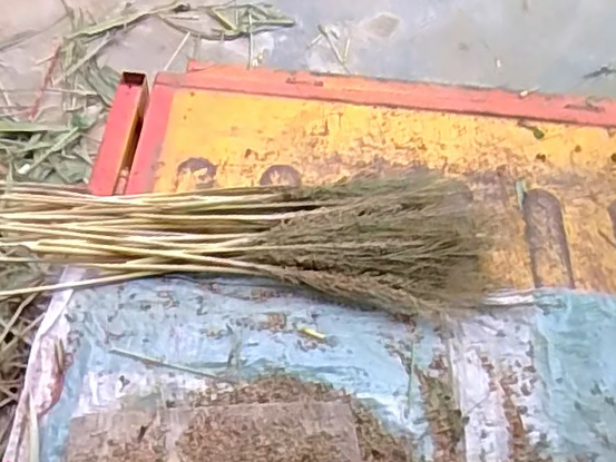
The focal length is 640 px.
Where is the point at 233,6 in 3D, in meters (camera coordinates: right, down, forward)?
(-0.245, -0.737, 2.072)

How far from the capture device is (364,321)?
807mm

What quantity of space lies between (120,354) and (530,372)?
0.499 metres

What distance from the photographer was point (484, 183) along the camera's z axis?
94.3cm

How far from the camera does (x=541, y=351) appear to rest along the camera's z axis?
810mm

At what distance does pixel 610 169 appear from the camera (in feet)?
3.273

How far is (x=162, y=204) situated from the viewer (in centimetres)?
85.1

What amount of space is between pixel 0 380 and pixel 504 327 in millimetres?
976

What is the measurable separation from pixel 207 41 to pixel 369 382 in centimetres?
145.4

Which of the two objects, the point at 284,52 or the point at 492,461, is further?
the point at 284,52

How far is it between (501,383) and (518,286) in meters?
0.143

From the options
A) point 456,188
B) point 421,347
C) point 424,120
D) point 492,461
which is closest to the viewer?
point 492,461

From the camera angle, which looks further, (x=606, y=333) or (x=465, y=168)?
(x=465, y=168)

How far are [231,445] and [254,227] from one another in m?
0.289

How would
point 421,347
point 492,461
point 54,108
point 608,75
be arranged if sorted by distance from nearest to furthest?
point 492,461
point 421,347
point 54,108
point 608,75

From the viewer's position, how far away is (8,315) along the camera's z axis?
1.305 meters

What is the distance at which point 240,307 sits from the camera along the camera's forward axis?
31.36 inches

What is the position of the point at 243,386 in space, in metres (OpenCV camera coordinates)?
(-0.075, 0.181, 0.733)

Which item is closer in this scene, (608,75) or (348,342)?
(348,342)

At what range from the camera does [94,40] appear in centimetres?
186.0

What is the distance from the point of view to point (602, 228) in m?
0.934

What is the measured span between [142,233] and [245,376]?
0.245 meters

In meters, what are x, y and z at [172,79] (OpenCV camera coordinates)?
(-0.219, -0.244, 1.011)
